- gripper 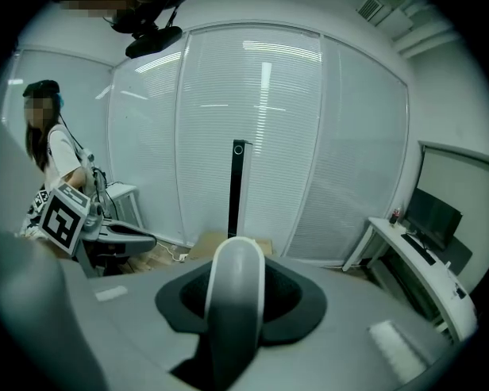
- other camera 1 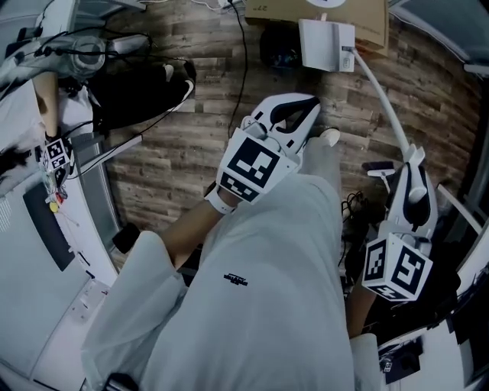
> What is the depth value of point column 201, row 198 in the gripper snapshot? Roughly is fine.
106 cm from the camera.
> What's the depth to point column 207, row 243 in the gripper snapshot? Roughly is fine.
99 cm.
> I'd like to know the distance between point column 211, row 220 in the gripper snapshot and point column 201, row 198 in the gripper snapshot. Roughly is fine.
Roughly 23 cm in a straight line.
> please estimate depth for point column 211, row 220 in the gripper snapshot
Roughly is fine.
It's 113 cm away.
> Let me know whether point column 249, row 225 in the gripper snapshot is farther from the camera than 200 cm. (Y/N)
N.
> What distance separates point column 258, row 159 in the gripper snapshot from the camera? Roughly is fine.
Its depth is about 89 cm.
